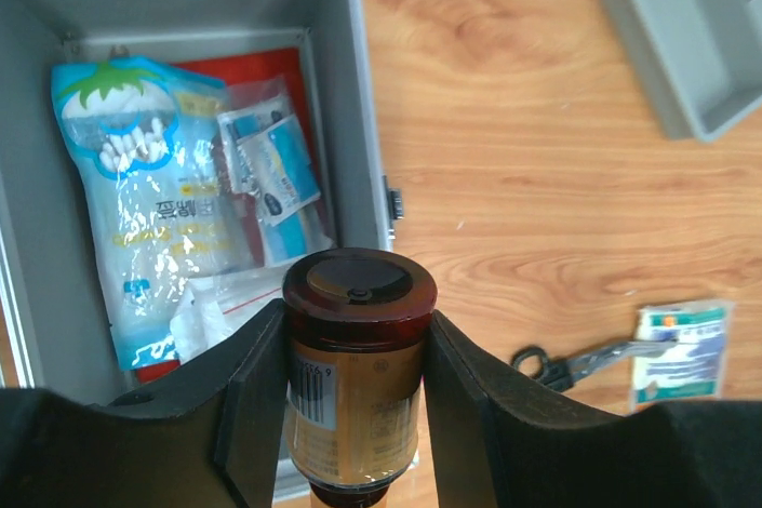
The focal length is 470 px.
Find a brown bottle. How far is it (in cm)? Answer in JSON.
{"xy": [358, 292], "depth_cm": 12.8}
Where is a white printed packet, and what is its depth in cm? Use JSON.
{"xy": [682, 374], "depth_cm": 39.3}
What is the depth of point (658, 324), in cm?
37.7
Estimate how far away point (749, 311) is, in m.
0.416
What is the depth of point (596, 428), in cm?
4.4
